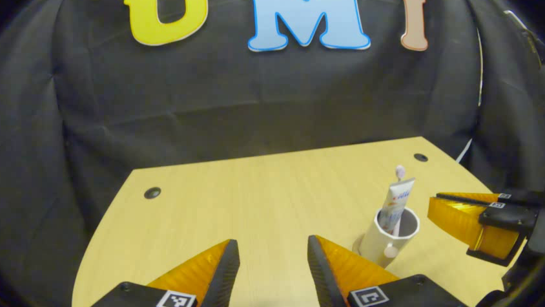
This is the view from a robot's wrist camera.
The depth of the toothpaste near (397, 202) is 25.4 centimeters.
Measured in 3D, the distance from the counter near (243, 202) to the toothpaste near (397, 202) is 36.6 centimeters.
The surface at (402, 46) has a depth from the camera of 58.5 centimeters.
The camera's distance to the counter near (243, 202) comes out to 50.7 centimeters.
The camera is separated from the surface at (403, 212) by 28.9 centimeters.
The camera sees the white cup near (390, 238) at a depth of 23.4 centimeters.
